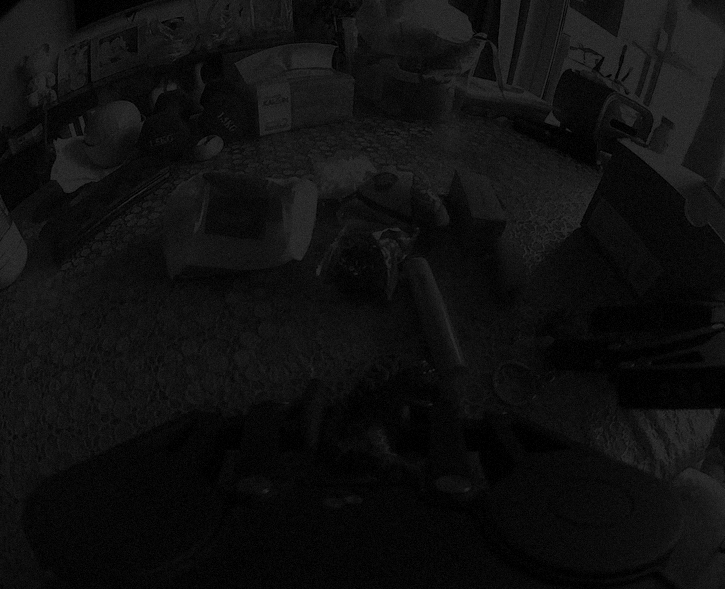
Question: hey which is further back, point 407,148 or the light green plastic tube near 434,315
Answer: point 407,148

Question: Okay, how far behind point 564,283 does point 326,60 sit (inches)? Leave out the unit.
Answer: 4.7

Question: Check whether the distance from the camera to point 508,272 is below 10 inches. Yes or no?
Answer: yes

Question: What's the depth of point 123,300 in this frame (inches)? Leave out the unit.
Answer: 8.0

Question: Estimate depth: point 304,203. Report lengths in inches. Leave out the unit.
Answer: 8.0

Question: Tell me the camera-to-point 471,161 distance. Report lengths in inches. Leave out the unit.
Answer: 14.3

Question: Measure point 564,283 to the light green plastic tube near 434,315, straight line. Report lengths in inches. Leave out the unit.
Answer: 5.4

